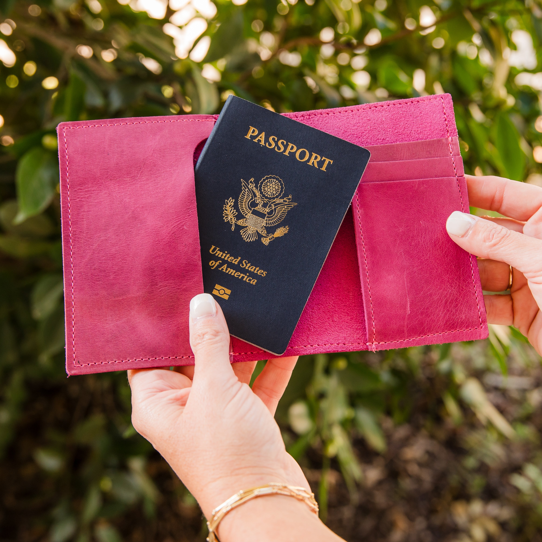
The us passport located at (269,217) lies at roughly 29.0 cm from the camera.
The us passport located at (269,217) measures 8.2 cm across.
